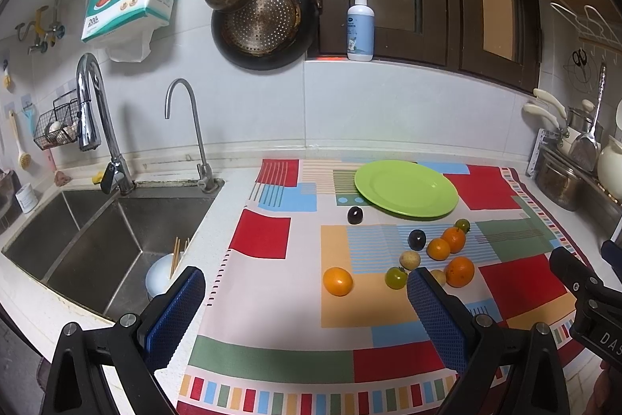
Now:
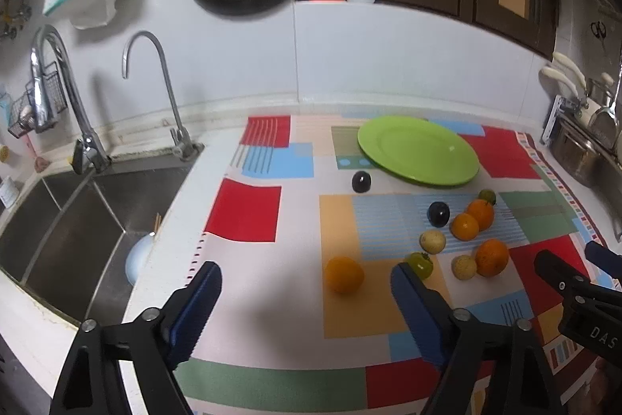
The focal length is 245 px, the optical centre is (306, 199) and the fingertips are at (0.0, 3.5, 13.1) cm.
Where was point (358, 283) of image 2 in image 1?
[348, 289]
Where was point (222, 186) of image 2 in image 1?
[242, 215]
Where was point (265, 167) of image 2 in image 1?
[277, 202]
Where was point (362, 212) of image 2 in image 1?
[354, 238]
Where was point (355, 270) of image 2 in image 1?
[346, 280]
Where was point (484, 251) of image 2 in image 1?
[452, 266]
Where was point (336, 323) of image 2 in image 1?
[331, 318]
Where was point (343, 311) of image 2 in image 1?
[337, 309]
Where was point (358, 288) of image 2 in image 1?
[349, 293]
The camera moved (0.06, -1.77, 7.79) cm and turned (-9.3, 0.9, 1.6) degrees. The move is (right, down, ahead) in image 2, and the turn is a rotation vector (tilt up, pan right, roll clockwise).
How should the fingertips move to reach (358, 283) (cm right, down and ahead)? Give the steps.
In image 1: (348, 289)
Lens distortion: small
With the camera's turn undone = (348, 289) rotated by (9.3, -0.9, -1.6) degrees = (344, 245)
Parallax in y = 245 - 283 = -38 px
Pixels from centre = 245 - 199 = 46 px
Depth = (focal length * move down - pixels from centre * move ahead) / parallax = (245 * (-1.77) - 46 * 7.79) / (-38) = (-433.65 - 358.34) / (-38) = -791.99 / (-38) = 20.8 cm
Right of the camera: about 4.7 cm
Down from the camera: about 7.6 cm
Offset = (right, down, depth) - fingertips = (4.7, 7.6, 20.8) - (0.0, 3.5, 13.1) = (4.7, 4.1, 7.7) cm
If I closed now, would that point be between the fingertips? no
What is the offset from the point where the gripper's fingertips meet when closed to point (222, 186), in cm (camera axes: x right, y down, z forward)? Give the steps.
In image 1: (242, 215)
Lens distortion: too large to triangulate
Depth: about 31.2 cm
Right of the camera: about -11.1 cm
Down from the camera: about -1.7 cm
Offset = (right, down, depth) - fingertips = (-11.1, -1.7, 31.2) - (0.0, 3.5, 13.1) = (-11.1, -5.2, 18.1) cm
If I closed now, would that point be between the fingertips? no
